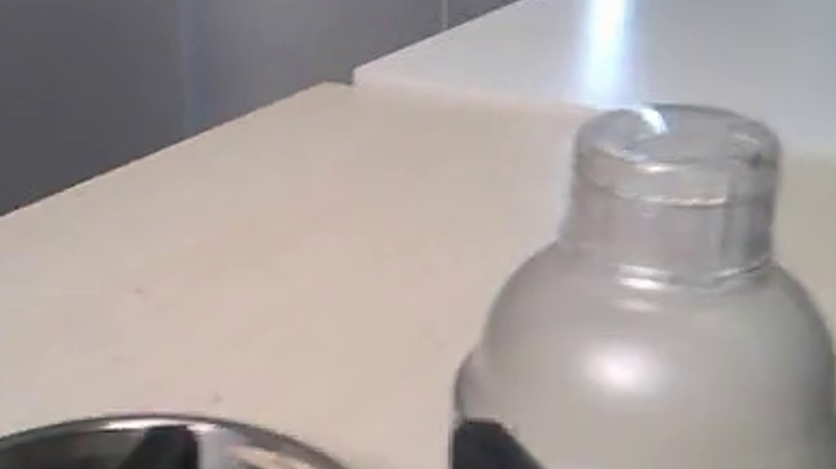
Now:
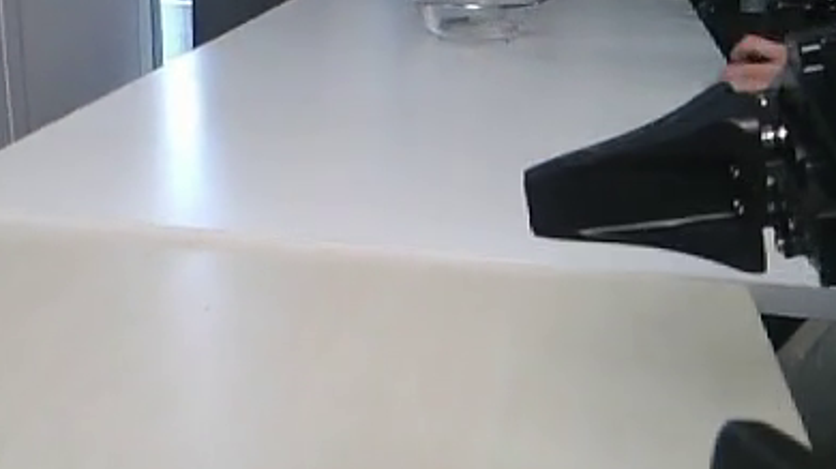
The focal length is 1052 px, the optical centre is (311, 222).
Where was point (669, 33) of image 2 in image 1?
out of view
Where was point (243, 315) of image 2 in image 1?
hidden
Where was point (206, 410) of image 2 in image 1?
hidden
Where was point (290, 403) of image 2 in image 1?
hidden
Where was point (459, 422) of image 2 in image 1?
[826, 281]
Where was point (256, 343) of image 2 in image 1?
hidden
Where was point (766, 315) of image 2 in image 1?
out of view
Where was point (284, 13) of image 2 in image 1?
out of view
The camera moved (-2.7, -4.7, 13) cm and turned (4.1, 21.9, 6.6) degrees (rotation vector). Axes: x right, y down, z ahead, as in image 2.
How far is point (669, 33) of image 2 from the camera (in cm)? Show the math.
Same point in image 1: out of view, so can't triangulate
Estimated depth: about 160.2 cm
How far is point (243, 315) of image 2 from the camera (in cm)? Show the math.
Same point in image 1: hidden, so can't triangulate
Estimated depth: about 70.8 cm
